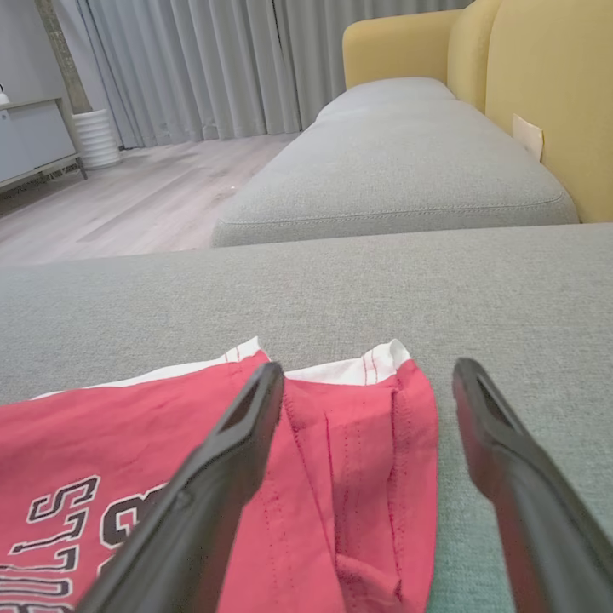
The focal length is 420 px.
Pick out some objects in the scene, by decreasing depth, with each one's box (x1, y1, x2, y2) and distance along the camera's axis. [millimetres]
- gray curtain: [79, 0, 470, 147]; 3369 mm
- white ribbed pot: [72, 109, 121, 169]; 2983 mm

